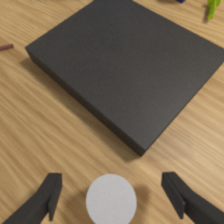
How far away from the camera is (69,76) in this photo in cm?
15.5

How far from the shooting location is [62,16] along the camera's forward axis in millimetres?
221

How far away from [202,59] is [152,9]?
0.348 ft

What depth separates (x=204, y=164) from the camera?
14.6cm

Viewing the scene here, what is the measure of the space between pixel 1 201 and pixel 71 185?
5.4 cm

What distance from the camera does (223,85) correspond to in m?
0.178

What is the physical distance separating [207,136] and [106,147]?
0.084 meters

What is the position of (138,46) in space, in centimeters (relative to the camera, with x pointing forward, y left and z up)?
(17.1, -2.4, 6.2)

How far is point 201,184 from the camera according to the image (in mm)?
139

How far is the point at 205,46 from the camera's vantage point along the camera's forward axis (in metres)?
0.171

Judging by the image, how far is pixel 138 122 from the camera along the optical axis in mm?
137

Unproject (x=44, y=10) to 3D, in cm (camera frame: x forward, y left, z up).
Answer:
(22.7, 8.7, 13.2)

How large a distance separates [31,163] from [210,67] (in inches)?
6.75

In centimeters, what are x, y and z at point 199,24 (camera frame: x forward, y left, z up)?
(21.5, -10.0, 10.1)

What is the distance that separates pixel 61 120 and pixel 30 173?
0.050m

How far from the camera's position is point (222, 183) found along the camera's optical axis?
140mm

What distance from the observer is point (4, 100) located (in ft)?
0.551
